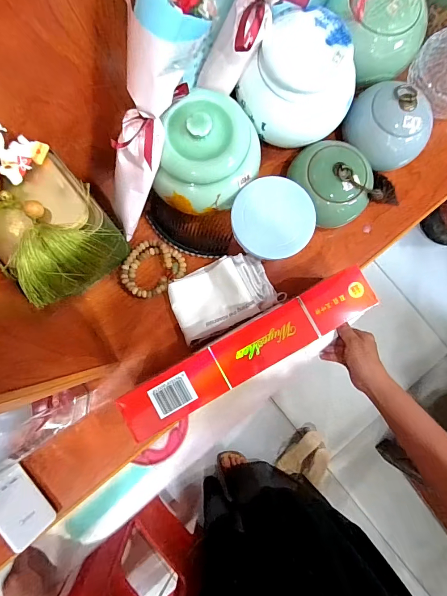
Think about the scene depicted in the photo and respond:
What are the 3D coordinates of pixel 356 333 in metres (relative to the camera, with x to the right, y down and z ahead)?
(0.200, 0.053, 0.509)

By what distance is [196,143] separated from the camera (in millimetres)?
355

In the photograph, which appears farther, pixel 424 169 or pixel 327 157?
pixel 424 169

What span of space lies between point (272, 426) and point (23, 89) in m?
1.070

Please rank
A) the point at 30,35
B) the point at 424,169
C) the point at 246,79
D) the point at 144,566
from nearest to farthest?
the point at 30,35 < the point at 246,79 < the point at 424,169 < the point at 144,566

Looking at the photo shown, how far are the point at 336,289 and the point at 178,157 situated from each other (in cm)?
21.5

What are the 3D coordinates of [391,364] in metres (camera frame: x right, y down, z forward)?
(0.582, 0.231, 1.164)

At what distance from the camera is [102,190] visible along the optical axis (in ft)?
1.444

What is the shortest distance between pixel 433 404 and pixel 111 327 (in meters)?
1.148

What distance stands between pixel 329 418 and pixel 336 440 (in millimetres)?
76

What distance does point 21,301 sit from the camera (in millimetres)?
300

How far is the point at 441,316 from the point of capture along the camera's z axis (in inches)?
45.81

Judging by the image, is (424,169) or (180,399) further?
(424,169)

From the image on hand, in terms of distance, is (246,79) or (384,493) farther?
(384,493)

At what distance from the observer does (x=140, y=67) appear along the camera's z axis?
26.0 centimetres

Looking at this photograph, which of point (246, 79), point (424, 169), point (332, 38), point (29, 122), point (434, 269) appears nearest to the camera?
point (29, 122)

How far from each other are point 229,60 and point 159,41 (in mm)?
143

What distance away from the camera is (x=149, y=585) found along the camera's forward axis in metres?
1.000

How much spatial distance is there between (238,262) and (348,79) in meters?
0.230

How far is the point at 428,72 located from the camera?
0.401m

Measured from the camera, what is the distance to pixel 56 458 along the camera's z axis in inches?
15.81

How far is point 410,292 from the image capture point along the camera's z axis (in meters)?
1.213

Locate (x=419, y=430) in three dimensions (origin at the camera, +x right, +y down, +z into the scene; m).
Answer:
(0.235, 0.159, 0.405)
